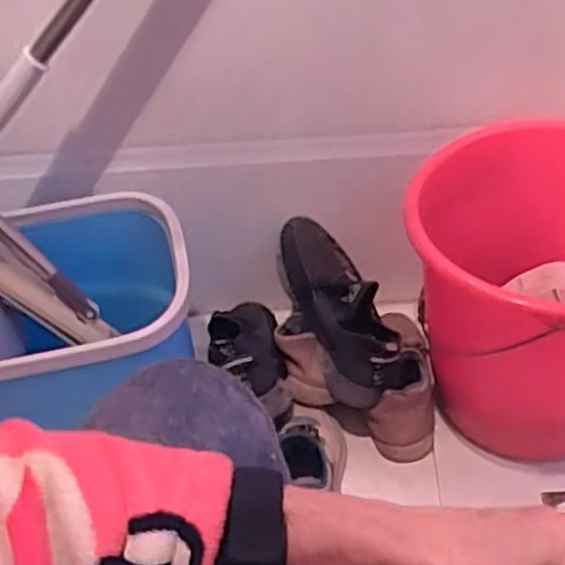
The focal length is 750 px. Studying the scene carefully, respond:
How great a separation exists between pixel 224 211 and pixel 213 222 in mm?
25

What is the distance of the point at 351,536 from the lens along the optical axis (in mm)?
310

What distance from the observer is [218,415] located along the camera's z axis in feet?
1.393

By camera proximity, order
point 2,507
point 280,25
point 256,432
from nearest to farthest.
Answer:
point 2,507
point 256,432
point 280,25

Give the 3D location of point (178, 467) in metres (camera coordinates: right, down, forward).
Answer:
(-0.046, 0.081, 0.326)

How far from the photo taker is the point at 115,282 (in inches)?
42.43

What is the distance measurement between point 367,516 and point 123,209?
0.790m

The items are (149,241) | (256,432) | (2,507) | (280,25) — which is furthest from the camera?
(149,241)

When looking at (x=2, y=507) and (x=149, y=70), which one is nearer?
(x=2, y=507)

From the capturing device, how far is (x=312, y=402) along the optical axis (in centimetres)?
99.3

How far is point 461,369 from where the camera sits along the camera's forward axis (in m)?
0.862

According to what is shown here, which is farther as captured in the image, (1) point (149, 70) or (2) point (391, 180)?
(2) point (391, 180)

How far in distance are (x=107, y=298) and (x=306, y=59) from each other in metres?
0.423

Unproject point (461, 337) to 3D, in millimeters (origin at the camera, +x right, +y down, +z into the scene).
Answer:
(200, 62, 824)

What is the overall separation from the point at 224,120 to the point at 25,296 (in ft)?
1.090

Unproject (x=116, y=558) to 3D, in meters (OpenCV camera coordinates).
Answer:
(-0.069, 0.114, 0.303)

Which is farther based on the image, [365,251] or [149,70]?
[365,251]

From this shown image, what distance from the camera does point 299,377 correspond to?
39.33 inches

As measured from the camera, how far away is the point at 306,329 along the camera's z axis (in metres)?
1.039

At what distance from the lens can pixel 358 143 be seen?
3.446 feet

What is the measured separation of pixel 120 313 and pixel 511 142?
58.1cm

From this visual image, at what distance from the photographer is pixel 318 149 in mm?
1057

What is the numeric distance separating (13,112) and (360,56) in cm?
42.9
